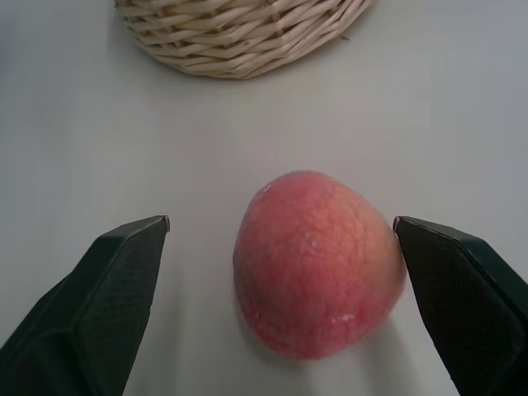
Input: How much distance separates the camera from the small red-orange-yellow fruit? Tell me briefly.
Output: About 3.1 in from the camera.
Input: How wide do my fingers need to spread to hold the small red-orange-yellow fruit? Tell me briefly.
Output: Approximately 1.9 in.
